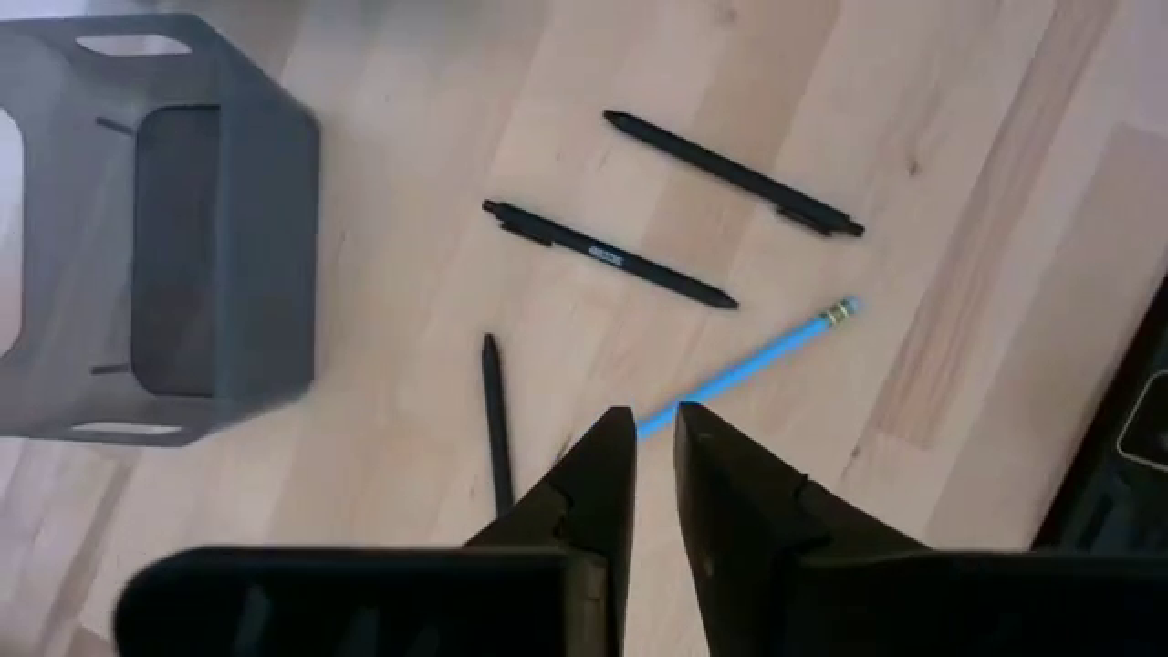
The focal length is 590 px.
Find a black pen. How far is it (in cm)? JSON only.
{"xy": [521, 221], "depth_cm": 31.9}
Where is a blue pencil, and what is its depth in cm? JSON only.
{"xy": [789, 344], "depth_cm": 30.0}
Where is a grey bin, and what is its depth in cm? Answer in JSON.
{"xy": [159, 349], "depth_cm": 35.9}
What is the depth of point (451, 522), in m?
0.332
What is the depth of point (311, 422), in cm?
34.5
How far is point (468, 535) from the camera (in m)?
0.331
